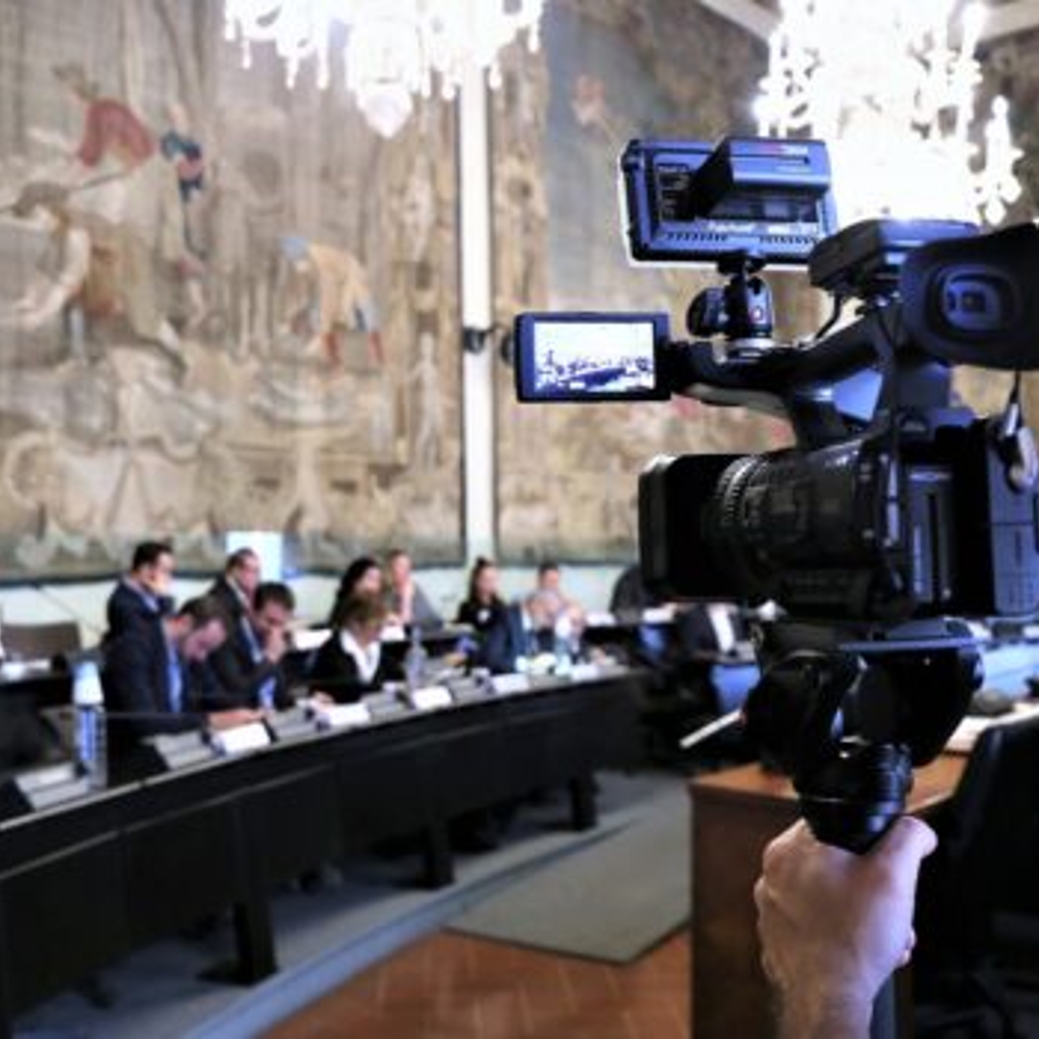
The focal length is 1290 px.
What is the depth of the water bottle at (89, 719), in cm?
366.0
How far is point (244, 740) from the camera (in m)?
3.98
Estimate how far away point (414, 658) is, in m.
5.61
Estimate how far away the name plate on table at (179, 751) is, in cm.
370.7
